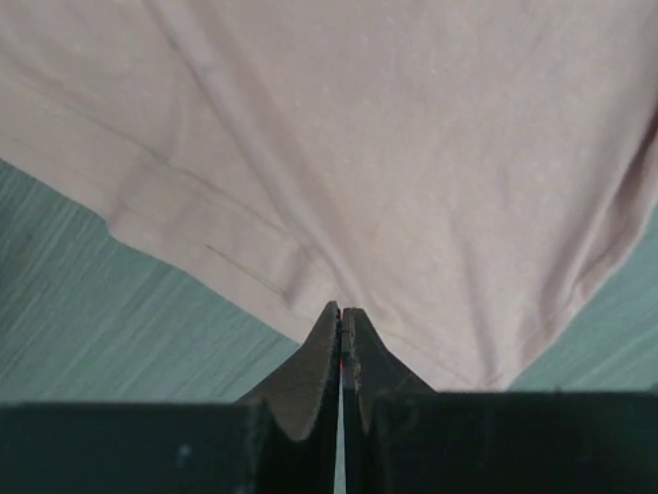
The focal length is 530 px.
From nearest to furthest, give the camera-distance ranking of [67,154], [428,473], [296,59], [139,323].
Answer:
1. [428,473]
2. [296,59]
3. [67,154]
4. [139,323]

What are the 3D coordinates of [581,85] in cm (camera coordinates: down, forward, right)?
(-6.6, 20.9, 10.3)

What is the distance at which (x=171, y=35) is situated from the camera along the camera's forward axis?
0.705 feet

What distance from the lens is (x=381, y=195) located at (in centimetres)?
23.8

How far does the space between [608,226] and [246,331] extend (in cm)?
18.2

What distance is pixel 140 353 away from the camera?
11.42 inches

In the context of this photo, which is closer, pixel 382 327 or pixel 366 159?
pixel 366 159

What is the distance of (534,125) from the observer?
218 millimetres

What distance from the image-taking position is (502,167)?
0.226m

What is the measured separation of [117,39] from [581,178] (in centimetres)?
20.4

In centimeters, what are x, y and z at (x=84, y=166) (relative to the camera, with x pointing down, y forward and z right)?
(-3.7, 24.4, -11.1)

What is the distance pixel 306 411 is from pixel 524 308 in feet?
0.667

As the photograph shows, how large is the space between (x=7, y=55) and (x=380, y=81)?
0.513 feet

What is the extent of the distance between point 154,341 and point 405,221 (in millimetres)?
149

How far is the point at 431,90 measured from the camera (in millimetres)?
216

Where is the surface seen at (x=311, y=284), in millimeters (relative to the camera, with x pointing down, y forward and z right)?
(18, 260, -8)

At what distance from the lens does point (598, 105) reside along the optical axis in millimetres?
211

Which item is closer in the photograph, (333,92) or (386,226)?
(333,92)

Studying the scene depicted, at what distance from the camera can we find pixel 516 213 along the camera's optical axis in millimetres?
234

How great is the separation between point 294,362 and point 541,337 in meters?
0.195

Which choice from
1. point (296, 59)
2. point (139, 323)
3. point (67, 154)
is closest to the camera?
point (296, 59)

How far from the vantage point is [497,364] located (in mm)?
269

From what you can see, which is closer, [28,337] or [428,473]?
[428,473]
